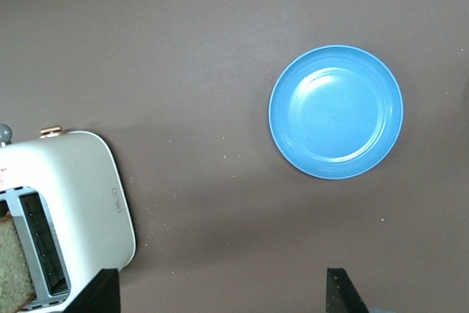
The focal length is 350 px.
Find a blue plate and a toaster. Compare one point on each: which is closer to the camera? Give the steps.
Blue plate: pixel (335, 112), depth ≈ 53.3 cm
Toaster: pixel (55, 181), depth ≈ 41.0 cm
Compare the depths: 41.0 < 53.3
Answer: toaster
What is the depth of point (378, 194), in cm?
55.3
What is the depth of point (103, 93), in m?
0.56
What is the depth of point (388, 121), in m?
0.53
